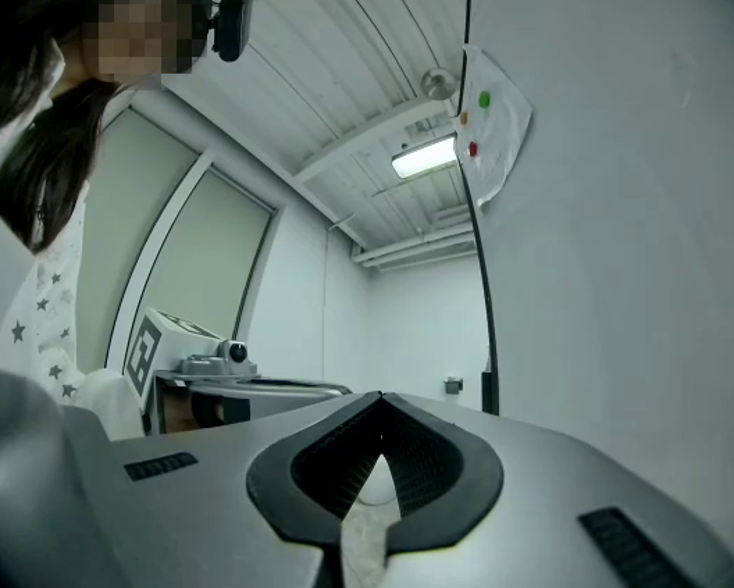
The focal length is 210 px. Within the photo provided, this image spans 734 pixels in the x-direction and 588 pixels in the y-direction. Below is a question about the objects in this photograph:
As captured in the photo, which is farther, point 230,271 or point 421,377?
point 421,377

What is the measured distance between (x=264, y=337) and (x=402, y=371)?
1.67m

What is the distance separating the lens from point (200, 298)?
146.5 cm

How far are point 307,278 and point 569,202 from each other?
2.19 m

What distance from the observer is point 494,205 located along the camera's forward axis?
0.29 metres

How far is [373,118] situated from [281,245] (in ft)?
4.55

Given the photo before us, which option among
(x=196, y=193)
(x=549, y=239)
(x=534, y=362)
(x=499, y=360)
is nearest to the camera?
(x=549, y=239)

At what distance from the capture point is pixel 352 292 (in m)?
2.75

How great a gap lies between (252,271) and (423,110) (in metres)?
1.96

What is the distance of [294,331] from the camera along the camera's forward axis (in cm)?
194.7

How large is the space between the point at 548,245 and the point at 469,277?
8.271 feet

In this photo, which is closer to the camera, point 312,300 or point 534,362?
point 534,362

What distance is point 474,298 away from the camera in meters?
2.33

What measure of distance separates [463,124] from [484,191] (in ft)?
0.73

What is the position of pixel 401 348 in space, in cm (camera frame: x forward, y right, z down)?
(263.3, 43.3, 70.0)

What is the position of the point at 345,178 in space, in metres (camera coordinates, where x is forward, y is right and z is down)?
(1.994, -0.234, -1.188)

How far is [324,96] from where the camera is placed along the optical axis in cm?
124.0

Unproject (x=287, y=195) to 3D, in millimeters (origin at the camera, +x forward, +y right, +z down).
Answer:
(2011, -847, -1025)

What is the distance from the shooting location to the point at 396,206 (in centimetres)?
231.2

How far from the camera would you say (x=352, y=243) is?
9.405 feet

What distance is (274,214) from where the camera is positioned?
2.06 metres

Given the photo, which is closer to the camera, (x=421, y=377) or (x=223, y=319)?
(x=223, y=319)

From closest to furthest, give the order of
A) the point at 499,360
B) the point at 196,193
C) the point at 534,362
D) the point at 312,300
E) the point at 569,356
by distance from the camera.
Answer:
the point at 569,356 < the point at 534,362 < the point at 499,360 < the point at 196,193 < the point at 312,300
